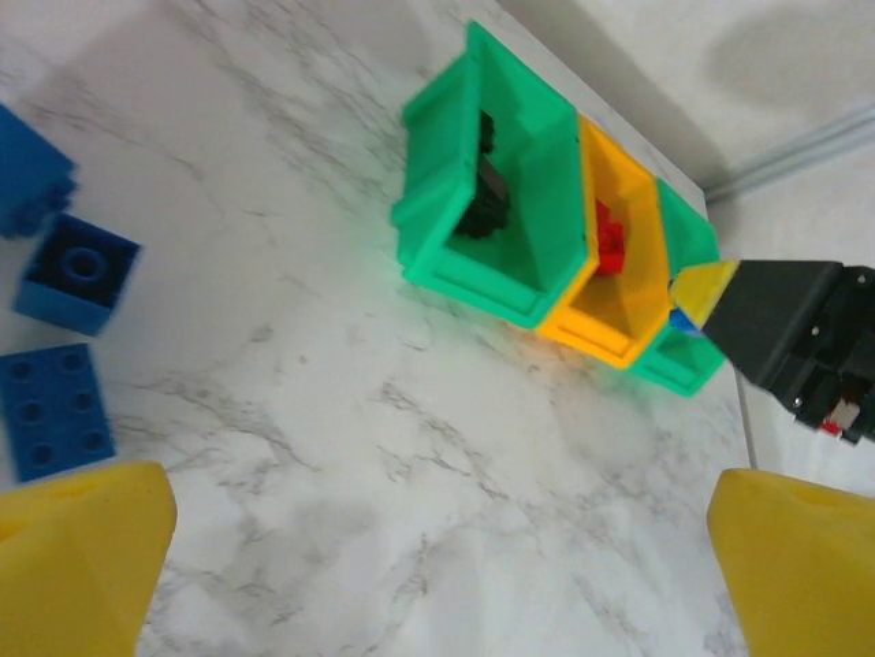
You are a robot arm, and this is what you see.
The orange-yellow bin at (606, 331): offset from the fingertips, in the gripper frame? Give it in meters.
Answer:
Shift 0.131 meters to the right, 0.144 meters down and 0.307 meters forward.
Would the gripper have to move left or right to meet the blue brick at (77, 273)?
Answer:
It's left for the blue brick at (77, 273).
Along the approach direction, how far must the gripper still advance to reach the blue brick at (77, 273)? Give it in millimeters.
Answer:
Looks like 118 millimeters.
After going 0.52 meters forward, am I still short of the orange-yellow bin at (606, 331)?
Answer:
nope
